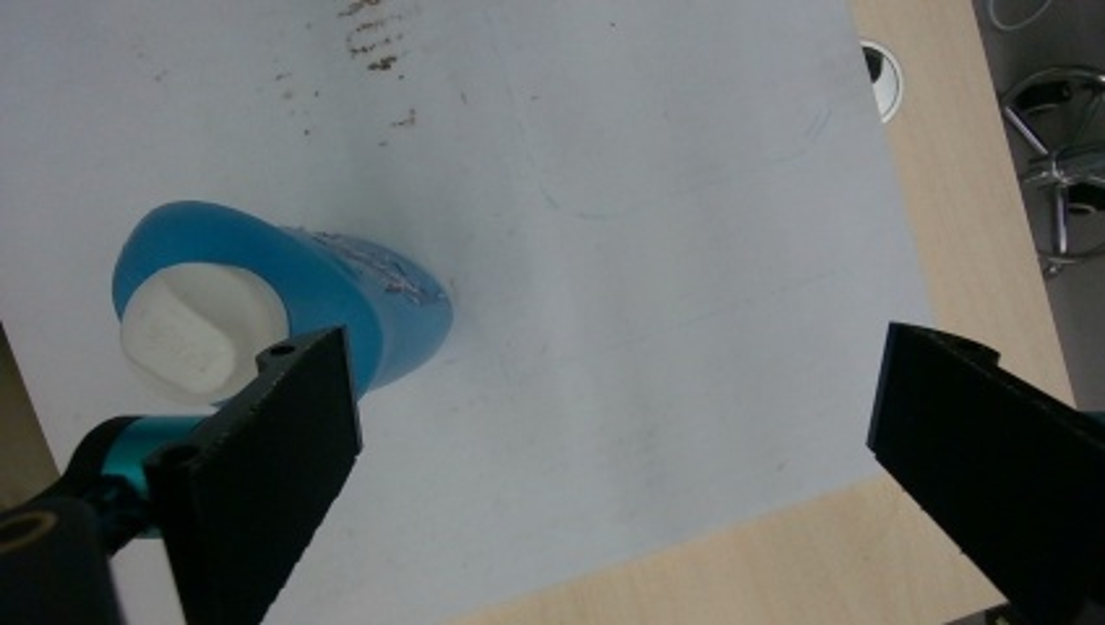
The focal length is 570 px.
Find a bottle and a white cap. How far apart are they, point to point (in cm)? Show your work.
Bottle: at (233, 282), depth ≈ 12.7 cm
White cap: at (204, 316), depth ≈ 11.9 cm
Offset in the image plane ≈ 0.8 cm
Depth offset = 12.7 - 11.9 = 0.8 cm
Total distance = √(offset in the image plane² + depth offset²) = √(0.8² + 0.8²) = 1.1 cm
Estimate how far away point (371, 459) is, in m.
0.32
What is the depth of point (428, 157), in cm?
31.5
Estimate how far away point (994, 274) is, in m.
0.36
